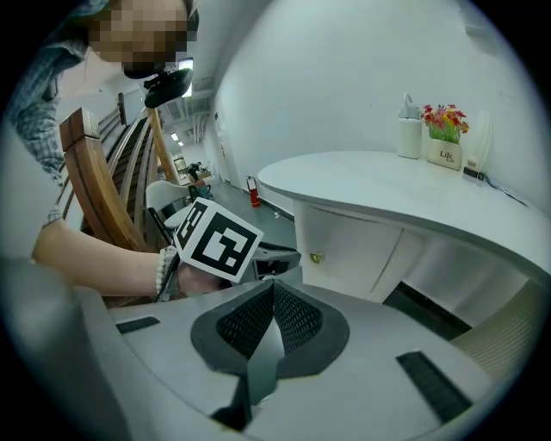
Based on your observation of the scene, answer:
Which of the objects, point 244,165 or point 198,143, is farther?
point 198,143

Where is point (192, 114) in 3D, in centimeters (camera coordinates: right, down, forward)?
(-250.5, -317.1, 296.7)

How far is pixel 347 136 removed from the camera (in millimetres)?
573

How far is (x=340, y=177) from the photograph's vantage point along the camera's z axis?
0.190 metres

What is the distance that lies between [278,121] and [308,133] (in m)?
0.374

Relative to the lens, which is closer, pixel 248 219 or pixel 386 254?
pixel 386 254

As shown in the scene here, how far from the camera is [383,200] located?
10.7 centimetres

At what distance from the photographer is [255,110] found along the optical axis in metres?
1.177

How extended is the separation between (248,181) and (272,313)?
1.779 meters

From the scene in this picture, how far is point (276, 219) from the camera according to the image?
1.548m

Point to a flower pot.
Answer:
(445,130)

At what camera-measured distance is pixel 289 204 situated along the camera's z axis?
136.9 centimetres

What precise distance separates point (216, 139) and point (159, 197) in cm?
309.0

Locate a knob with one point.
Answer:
[315,257]

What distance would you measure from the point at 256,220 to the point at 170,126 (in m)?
4.587

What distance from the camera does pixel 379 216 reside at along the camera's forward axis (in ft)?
0.323

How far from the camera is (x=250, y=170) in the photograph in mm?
1938

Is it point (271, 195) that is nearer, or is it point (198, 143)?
point (271, 195)

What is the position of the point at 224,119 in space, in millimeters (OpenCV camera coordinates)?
(-999, -1962, 2142)
